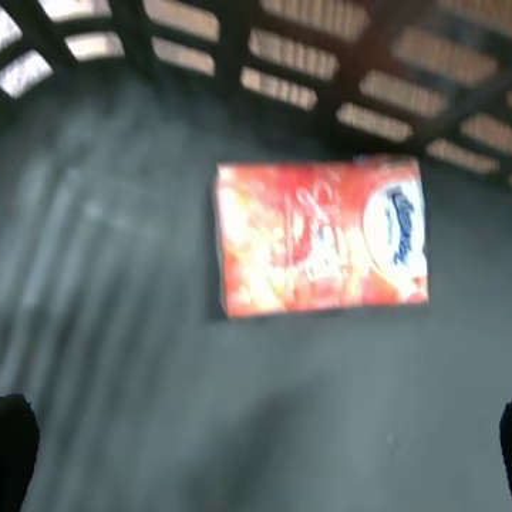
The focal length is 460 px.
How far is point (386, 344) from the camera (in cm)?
19.3
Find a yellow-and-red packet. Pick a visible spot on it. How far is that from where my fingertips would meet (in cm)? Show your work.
Where the fingertips would meet: pixel (269, 420), depth ≈ 9.5 cm
Yellow-and-red packet: pixel (322, 221), depth ≈ 15.9 cm
Ahead = object depth − fingertip depth = 15.9 − 9.5 = 6.4 cm
Right of the fingertips ≈ 1.7 cm
Down from the fingertips ≈ -4.6 cm
Straight-line distance = √(ahead² + right² + down²) = √(6.4² + 1.7² + (-4.6)²) = 8.1 cm
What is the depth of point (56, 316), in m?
0.17
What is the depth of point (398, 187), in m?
0.16
